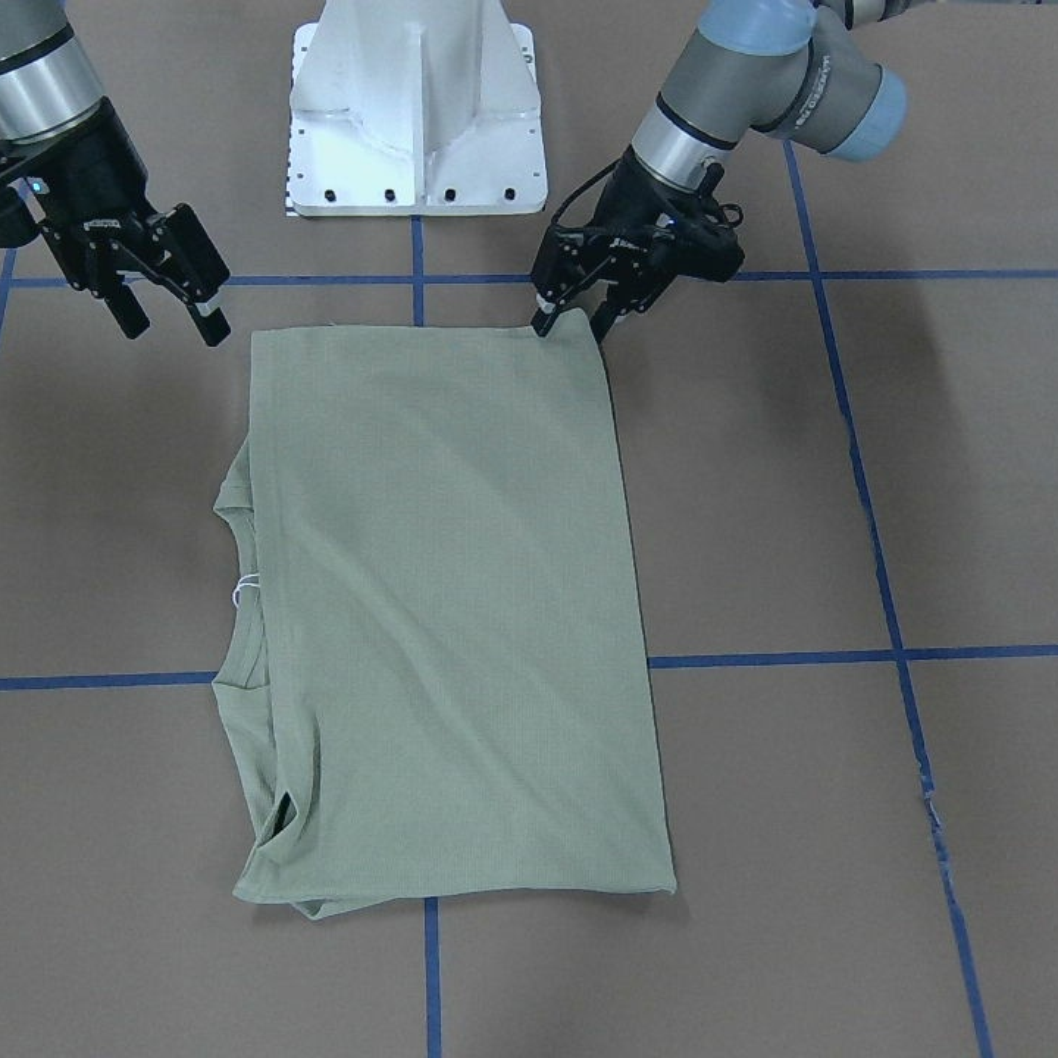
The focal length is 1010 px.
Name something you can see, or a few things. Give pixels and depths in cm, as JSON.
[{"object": "olive green long-sleeve shirt", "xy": [434, 667], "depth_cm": 80.8}]
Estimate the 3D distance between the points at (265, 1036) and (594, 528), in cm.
46.8
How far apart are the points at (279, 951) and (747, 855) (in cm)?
35.9
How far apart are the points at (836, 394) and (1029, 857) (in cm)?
43.3
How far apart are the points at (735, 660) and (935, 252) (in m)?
0.510
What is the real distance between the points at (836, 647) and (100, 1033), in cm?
63.7
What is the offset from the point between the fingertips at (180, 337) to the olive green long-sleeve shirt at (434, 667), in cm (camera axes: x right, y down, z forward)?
19.3, 25.8, 3.0
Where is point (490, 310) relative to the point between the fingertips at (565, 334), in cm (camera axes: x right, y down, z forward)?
-7.1, -2.9, 3.2
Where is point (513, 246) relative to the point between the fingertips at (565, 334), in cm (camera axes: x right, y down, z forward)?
-4.7, -10.2, 6.6
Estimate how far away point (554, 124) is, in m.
1.078
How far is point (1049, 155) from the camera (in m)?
1.113
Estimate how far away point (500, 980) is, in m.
0.739
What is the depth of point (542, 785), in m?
0.773
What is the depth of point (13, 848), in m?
0.760
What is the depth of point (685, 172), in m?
0.804
